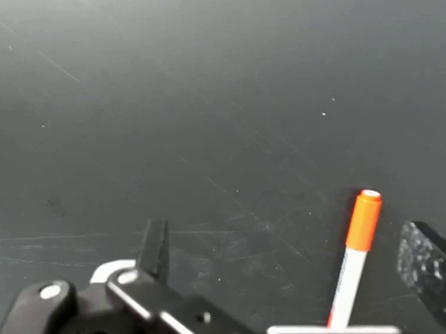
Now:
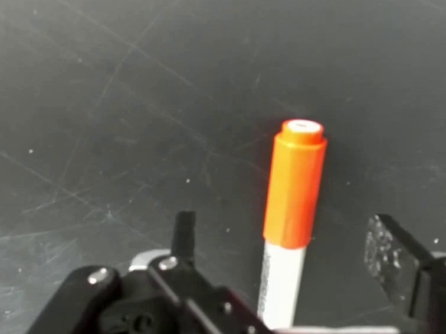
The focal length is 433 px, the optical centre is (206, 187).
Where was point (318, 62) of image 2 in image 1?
[380, 165]
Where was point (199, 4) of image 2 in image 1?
[329, 135]
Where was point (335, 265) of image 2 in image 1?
[381, 268]
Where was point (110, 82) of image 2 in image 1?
[282, 163]
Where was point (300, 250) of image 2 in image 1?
[364, 252]
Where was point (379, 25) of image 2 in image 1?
[409, 152]
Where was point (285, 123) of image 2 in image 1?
[362, 191]
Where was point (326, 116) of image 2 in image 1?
[382, 189]
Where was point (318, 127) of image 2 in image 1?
[378, 194]
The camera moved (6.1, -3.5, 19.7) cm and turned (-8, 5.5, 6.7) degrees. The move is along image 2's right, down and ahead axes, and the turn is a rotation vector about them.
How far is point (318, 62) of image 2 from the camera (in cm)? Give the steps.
In image 1: (380, 165)
Lens distortion: small
Without the rotation = (380, 165) rotated by (8, -5.5, -6.7) degrees = (329, 88)
Shift in y = 88 - 62 = 26 px
Pixels from centre = 88 - 187 = -99 px
Depth = (focal length × move down - pixels from centre × move ahead) / shift = (433 × (-3.5) - (-99) × 19.7) / 26 = (-1515.5 - (-1950.3)) / 26 = 434.8 / 26 = 16.7 cm
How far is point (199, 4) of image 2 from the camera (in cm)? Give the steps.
In image 1: (329, 135)
Lens distortion: small
Without the rotation = (329, 135) rotated by (8, -5.5, -6.7) degrees = (278, 62)
Shift in x = 278 - 199 = 79 px
Pixels from centre = 278 - 206 = 72 px
Depth = (focal length × move right - pixels from centre × move ahead) / shift = (433 × 6.1 - 72 × 19.7) / 79 = (2641.3 - 1418.4) / 79 = 1222.9 / 79 = 15.5 cm
